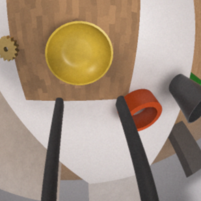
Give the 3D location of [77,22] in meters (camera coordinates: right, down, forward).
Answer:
(-0.029, -0.105, 0.140)

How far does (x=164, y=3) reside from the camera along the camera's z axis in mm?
158

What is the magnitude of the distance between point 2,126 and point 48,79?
1.721 ft

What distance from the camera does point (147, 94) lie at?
26.3cm

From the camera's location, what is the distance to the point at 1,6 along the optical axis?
10.9cm

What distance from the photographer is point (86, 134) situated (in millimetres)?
367

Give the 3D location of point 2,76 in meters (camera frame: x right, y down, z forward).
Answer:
(-0.212, -0.041, 0.201)

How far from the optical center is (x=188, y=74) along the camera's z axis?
0.28 m

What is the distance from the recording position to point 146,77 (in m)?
0.26

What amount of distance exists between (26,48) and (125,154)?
0.56 meters

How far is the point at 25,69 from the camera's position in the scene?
201 millimetres

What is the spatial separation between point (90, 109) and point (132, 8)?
23.4 cm

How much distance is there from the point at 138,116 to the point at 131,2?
0.904 feet

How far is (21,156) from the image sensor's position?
23.18 inches

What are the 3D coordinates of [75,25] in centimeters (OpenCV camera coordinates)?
(-3.4, -11.0, 15.1)

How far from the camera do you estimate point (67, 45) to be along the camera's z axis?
182 mm
